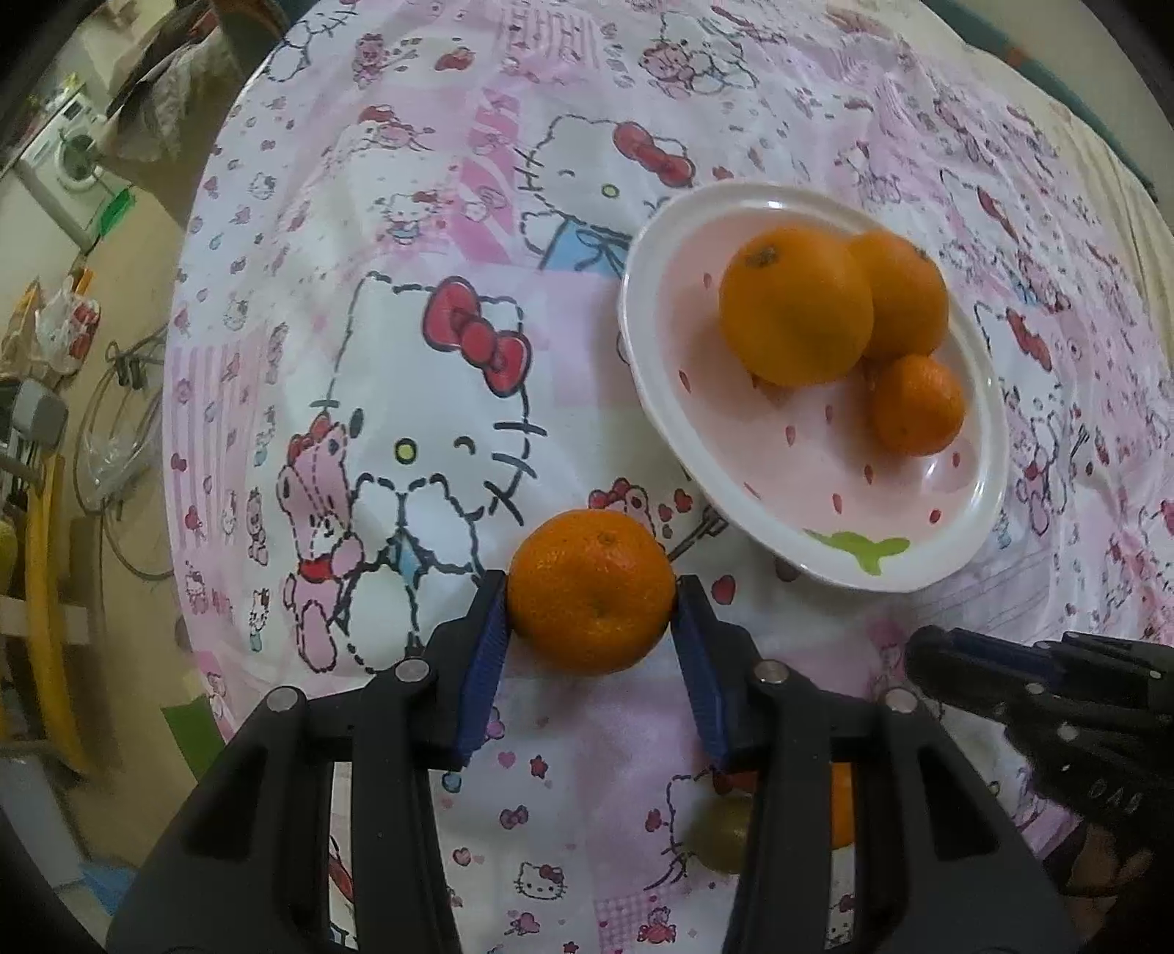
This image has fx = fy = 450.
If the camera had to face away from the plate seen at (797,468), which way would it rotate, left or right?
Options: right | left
left
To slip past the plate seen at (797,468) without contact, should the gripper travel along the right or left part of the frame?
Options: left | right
left
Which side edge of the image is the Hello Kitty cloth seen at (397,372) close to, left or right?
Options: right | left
left
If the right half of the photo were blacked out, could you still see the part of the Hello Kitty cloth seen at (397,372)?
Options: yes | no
yes
